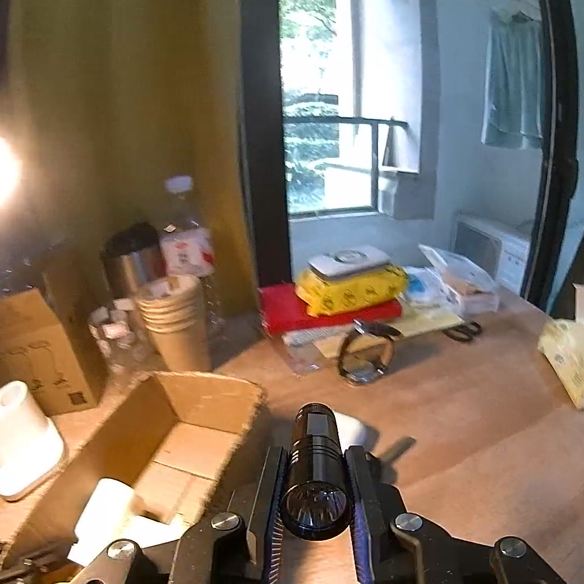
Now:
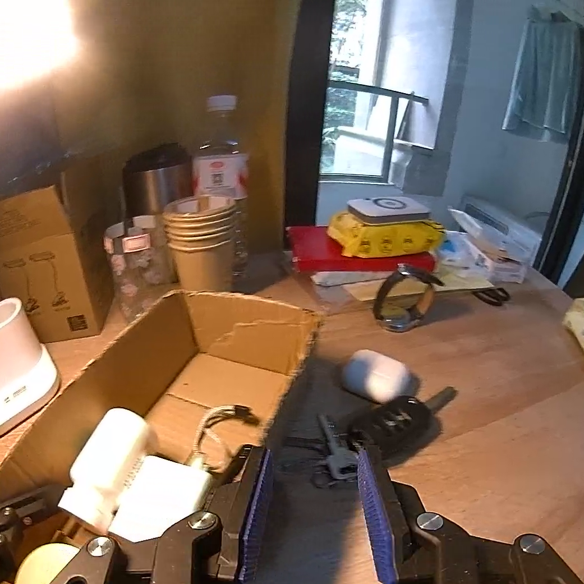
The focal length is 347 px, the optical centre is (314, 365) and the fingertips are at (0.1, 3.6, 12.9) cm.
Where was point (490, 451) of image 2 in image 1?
[443, 496]
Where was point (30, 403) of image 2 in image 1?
[42, 471]
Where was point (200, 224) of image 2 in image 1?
[170, 308]
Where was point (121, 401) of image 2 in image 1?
[114, 469]
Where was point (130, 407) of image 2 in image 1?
[119, 476]
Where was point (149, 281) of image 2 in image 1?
[134, 358]
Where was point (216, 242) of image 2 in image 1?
[187, 323]
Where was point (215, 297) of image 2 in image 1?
[182, 376]
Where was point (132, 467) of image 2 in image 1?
[123, 526]
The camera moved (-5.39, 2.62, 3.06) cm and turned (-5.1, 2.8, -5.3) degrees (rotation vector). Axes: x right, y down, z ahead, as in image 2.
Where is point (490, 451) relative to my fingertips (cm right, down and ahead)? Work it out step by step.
Same point in image 1: (443, 496)
Lens distortion: too large to triangulate
Depth ≈ 24.4 cm
Right of the camera ≈ 14.0 cm
Down from the camera ≈ 6.9 cm
From the fingertips = (right, down, depth) − fingertips = (14.0, 6.9, 24.4) − (0.1, 3.6, 12.9) = (13.9, 3.3, 11.5) cm
Between the fingers? no
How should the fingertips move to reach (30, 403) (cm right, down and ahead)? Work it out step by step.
Same point in image 1: (42, 471)
Lens distortion: too large to triangulate
Depth ≈ 22.7 cm
Right of the camera ≈ -25.0 cm
Down from the camera ≈ 3.4 cm
From the fingertips = (right, down, depth) − fingertips = (-25.0, 3.4, 22.7) − (0.1, 3.6, 12.9) = (-25.1, -0.2, 9.8) cm
Between the fingers? no
